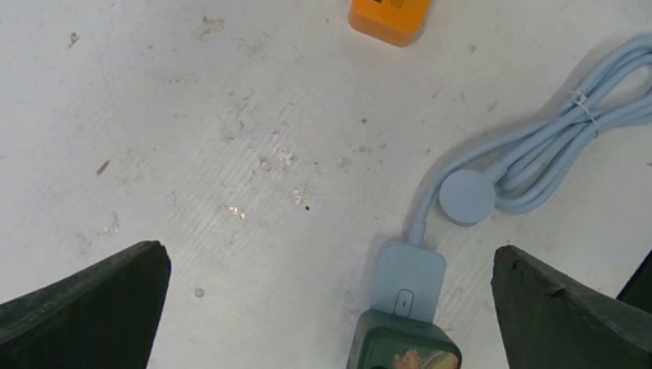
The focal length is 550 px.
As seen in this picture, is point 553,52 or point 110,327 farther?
point 553,52

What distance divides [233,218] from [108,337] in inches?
10.81

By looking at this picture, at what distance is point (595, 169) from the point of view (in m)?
0.39

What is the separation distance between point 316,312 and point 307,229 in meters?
0.06

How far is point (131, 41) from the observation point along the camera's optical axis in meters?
0.39

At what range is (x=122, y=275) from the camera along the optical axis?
12.2 cm

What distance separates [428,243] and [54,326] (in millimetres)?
317

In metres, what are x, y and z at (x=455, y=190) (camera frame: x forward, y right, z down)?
(0.358, 0.085, 0.004)

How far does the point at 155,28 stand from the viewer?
39.3 cm

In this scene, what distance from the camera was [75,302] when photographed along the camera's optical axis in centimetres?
10.2

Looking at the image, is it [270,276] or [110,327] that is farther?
[270,276]

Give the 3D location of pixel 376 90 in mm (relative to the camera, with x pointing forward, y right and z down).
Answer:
(392, 36, -66)

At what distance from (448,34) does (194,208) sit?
0.717 ft

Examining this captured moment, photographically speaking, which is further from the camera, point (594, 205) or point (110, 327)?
point (594, 205)

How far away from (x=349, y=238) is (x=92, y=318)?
0.29 meters

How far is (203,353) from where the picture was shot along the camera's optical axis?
1.262 ft

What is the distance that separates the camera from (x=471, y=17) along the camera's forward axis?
0.39 m

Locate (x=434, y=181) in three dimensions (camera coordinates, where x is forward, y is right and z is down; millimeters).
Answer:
(374, 75, -2)

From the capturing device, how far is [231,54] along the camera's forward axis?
1.289 feet

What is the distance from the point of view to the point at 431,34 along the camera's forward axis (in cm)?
39.4

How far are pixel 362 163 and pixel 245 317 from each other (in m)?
0.14
